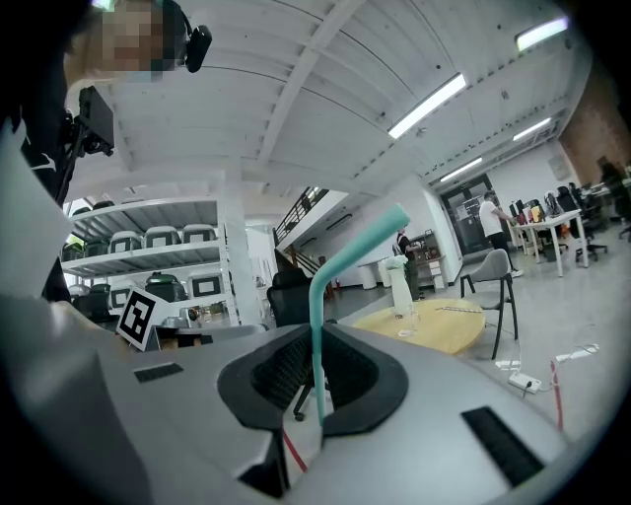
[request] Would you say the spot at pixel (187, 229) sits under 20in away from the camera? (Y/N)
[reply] N.
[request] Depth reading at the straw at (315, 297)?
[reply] 3.9in.
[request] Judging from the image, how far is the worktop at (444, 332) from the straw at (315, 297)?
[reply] 22.3in.
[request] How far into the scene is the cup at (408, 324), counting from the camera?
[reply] 18.3in.
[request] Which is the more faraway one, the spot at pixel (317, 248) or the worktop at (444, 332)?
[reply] The spot at pixel (317, 248).
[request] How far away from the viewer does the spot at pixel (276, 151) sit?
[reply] 79.5in.
